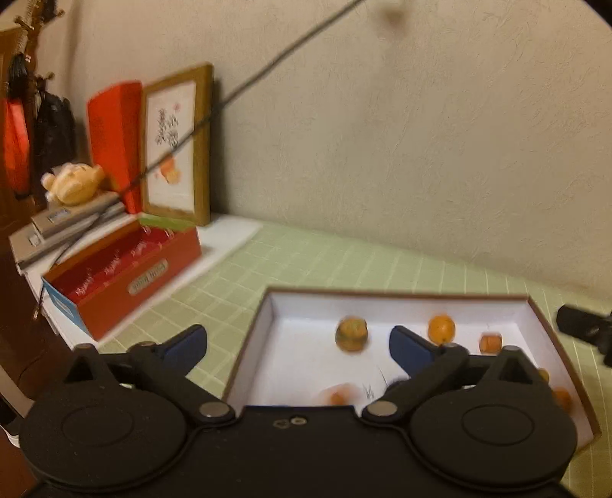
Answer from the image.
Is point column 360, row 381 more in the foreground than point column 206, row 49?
yep

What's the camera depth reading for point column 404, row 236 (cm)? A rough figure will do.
approximately 48 centimeters

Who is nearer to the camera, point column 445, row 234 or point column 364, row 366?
point column 364, row 366

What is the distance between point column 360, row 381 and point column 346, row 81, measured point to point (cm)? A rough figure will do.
approximately 43 centimeters

